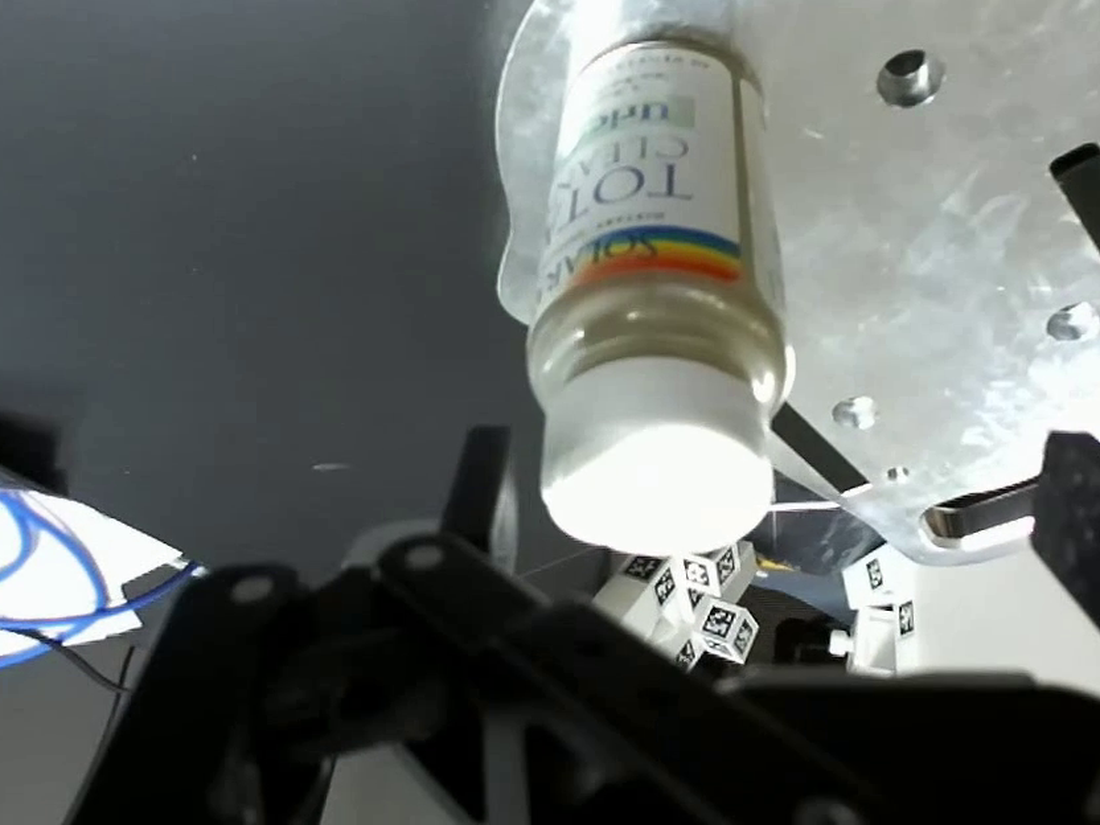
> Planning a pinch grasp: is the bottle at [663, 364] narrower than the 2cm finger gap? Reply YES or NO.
NO
